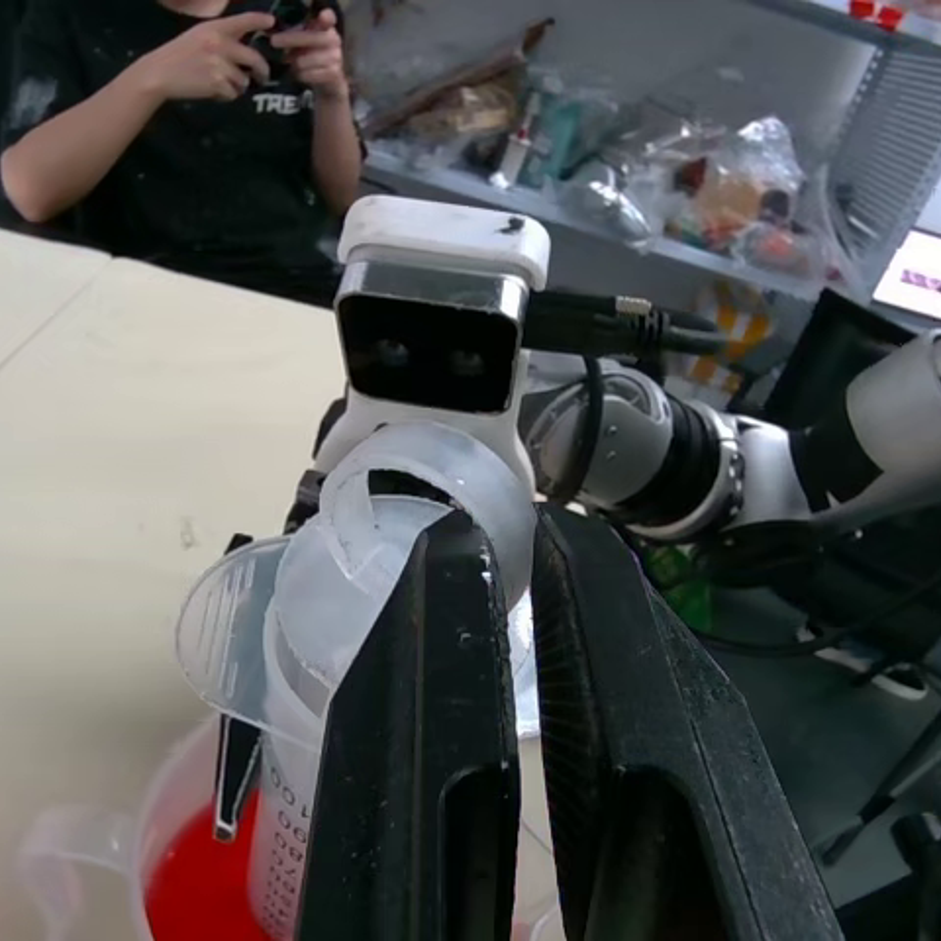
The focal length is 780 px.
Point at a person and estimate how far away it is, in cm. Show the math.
Pixel: (195, 120)
Edges: (10, 87), (363, 159)
Size in pixels = √((363 − 10)² + (159 − 87)²) = 360 px
Physical size ≈ 43.7 cm
Depth = focal length × physical size / size in pixels = 780 × 43.7 / 360 = 94.7 cm
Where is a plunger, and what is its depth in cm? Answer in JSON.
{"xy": [391, 502], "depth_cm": 13.1}
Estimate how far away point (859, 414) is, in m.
0.333
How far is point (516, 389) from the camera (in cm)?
19.5
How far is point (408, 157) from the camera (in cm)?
140.4
